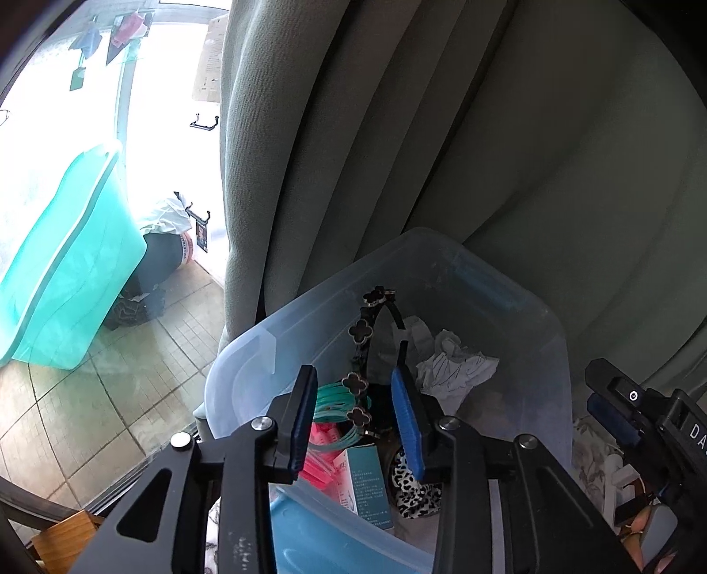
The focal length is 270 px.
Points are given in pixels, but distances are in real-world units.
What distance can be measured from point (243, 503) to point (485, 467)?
2.41 inches

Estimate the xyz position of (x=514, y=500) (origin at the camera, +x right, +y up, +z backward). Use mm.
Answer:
(43, -54, -48)

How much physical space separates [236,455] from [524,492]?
0.252 ft

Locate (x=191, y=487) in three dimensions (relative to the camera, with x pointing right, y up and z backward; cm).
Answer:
(-4.3, -4.9, -4.8)

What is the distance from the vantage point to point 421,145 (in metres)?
0.20

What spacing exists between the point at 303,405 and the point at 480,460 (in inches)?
2.41

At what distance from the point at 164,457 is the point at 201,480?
1.3 cm

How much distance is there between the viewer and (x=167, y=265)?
3.396 feet

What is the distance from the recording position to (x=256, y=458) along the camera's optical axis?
0.06 m

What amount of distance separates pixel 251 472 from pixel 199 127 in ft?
3.61

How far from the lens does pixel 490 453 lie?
0.207ft

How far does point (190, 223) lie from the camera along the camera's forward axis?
107.5 cm

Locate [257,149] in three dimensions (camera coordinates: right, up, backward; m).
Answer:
(-0.061, 0.095, -0.142)

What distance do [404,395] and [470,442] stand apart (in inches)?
1.36

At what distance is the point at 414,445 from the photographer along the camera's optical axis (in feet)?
0.24

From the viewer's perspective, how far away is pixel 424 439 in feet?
0.23

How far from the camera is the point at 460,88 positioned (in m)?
0.16

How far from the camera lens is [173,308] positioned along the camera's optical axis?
3.373ft

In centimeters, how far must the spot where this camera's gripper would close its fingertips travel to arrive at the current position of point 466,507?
9.1
